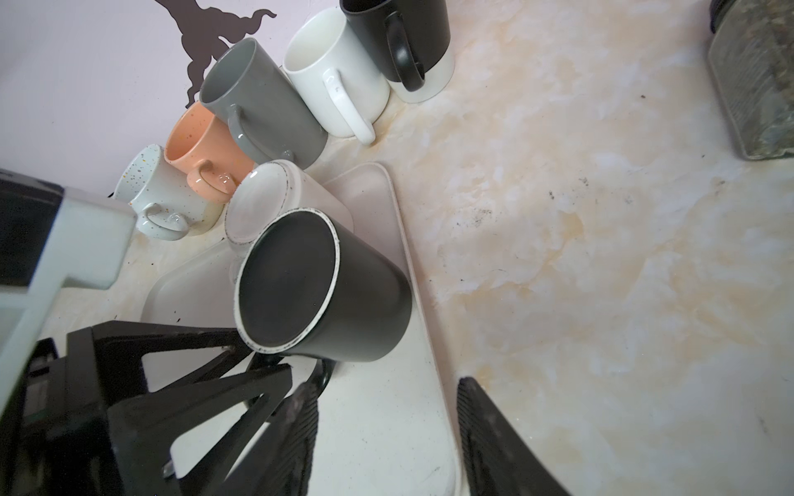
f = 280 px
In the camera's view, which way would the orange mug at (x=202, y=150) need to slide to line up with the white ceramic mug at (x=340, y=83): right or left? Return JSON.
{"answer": "right"}
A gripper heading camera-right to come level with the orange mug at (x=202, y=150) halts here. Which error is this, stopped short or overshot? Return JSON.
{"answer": "overshot"}
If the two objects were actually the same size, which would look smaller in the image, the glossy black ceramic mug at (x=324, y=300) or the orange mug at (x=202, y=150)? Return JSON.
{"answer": "the orange mug"}
